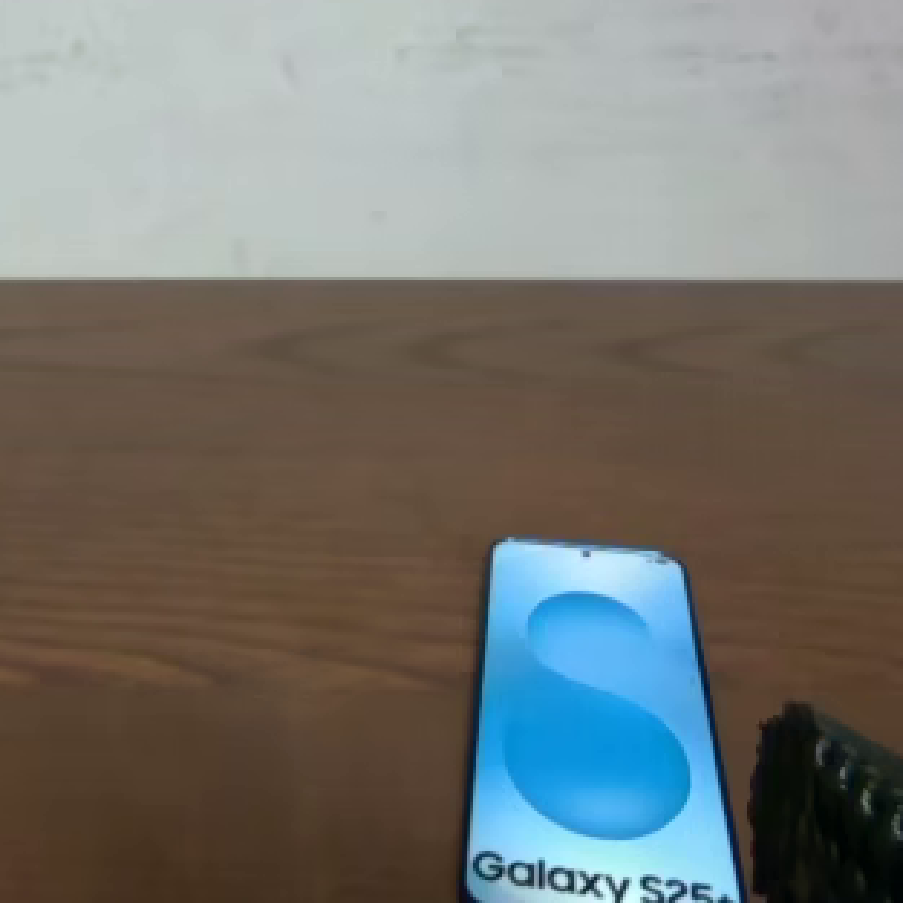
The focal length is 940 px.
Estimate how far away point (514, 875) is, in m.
0.250
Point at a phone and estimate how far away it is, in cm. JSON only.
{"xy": [601, 861], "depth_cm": 25.3}
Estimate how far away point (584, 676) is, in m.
0.309
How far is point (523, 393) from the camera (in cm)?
48.5
